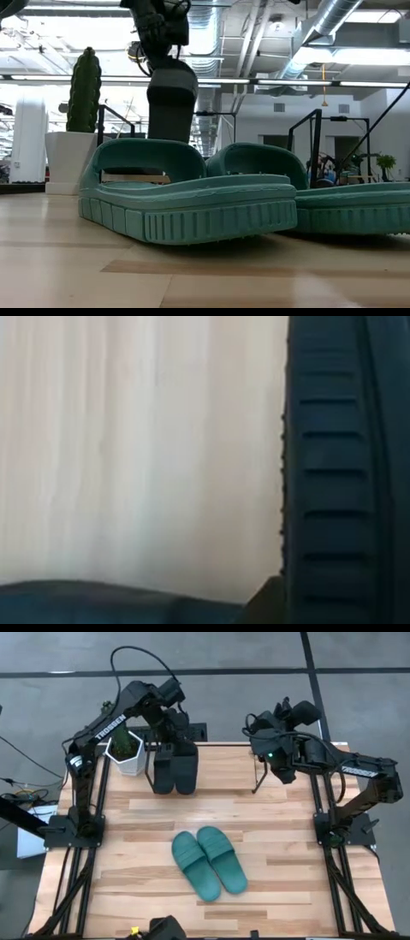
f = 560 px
Prompt: Is the point at (151, 416) or is the black slide at pixel (366, 520) the farther one from the camera?
Response: The point at (151, 416), I'd say.

Prompt: Is the point at (361, 318) or is the point at (241, 559) the farther one from the camera?
Response: The point at (241, 559), I'd say.

Prompt: Is the point at (11, 599) or is the point at (19, 525) the farther one from the camera?
Response: The point at (19, 525), I'd say.

Prompt: Is the point at (168, 561) or is the point at (328, 386) the farther one from the camera?
Response: The point at (168, 561), I'd say.

Prompt: What distance separates the black slide at pixel (366, 520) from the point at (151, 416)? Roughly is fine.
Response: Around 260 mm, point to point.

